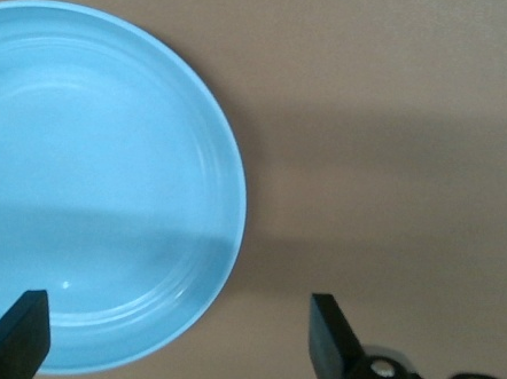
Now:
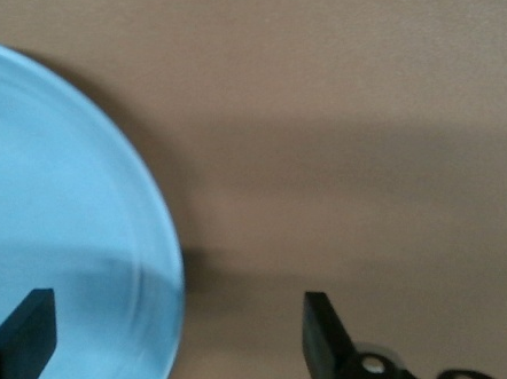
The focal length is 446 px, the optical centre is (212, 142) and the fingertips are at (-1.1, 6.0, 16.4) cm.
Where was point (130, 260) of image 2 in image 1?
[197, 222]
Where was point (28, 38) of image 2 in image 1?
[126, 11]
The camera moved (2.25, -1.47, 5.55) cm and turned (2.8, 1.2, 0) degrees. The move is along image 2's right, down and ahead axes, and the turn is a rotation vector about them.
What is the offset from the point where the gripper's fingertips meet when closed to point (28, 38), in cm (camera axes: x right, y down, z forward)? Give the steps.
Match in image 1: (126, 11)
Lens distortion: small
With the camera's turn undone = (126, 11) rotated by (-2.8, -1.2, 0) degrees = (117, 34)
Shift in x = 117 - 28 = 89 px
Pixels from centre = 117 - 212 = -95 px
Depth = (focal length × move right - pixels from centre × move ahead) / shift = (446 × 2.25 - (-95) × 5.55) / 89 = (1003.5 - (-527.25)) / 89 = 1530.75 / 89 = 17.2 cm
Right of the camera = (x - centre x) × depth / focal length = (28 - 212) × 17.2 / 446 = -7.1 cm
Down from the camera = (y - centre y) × depth / focal length = (38 - 142) × 17.2 / 446 = -4.0 cm
Offset = (right, down, depth) - fingertips = (-7.1, -4.0, 17.2) - (-1.1, 6.0, 16.4) = (-6.0, -10.0, 0.8) cm
Between the fingers? no
